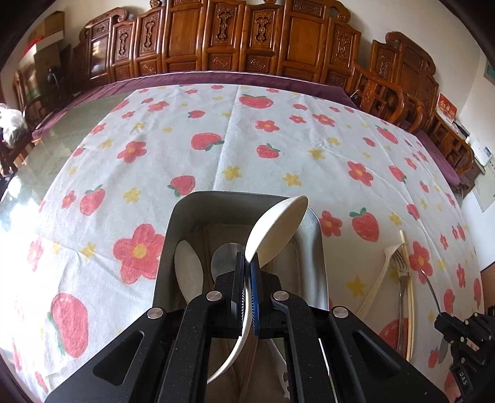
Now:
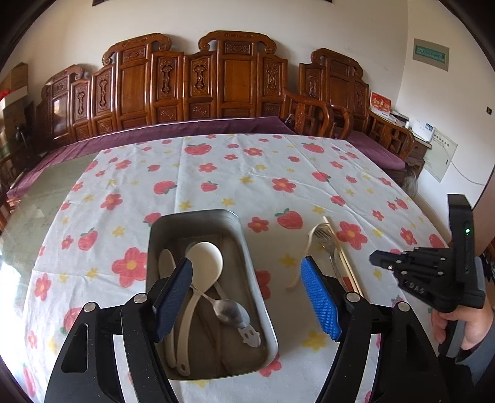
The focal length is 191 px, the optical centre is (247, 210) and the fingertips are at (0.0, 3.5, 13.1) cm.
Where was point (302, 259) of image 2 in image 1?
[374, 290]
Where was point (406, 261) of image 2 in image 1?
[466, 335]
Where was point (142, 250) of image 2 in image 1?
[159, 230]
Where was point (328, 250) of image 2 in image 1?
[401, 282]
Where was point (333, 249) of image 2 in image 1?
[407, 282]
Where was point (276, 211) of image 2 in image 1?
[351, 209]
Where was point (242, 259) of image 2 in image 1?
[302, 274]
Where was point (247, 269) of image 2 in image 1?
[308, 290]
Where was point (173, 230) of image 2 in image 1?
[208, 212]
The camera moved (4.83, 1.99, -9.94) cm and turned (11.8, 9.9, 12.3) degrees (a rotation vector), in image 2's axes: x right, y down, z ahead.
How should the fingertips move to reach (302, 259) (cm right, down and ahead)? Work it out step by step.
Same point in image 1: (374, 290)
Lens distortion: too large to triangulate
Depth by eye ≈ 27.7 cm
Right of the camera ≈ 8.4 cm
Down from the camera ≈ 7.4 cm
Offset = (right, down, depth) - fingertips = (8.4, 7.4, 27.7) - (0.0, 3.5, 13.1) = (8.4, 3.9, 14.6) cm
Between the fingers? no
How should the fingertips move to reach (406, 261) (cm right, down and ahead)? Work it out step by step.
Same point in image 1: (466, 335)
Lens distortion: too large to triangulate
Depth by eye ≈ 17.7 cm
Right of the camera ≈ 20.8 cm
Down from the camera ≈ 6.5 cm
Offset = (right, down, depth) - fingertips = (20.8, 6.5, 17.7) - (0.0, 3.5, 13.1) = (20.8, 3.0, 4.6) cm
Between the fingers? no
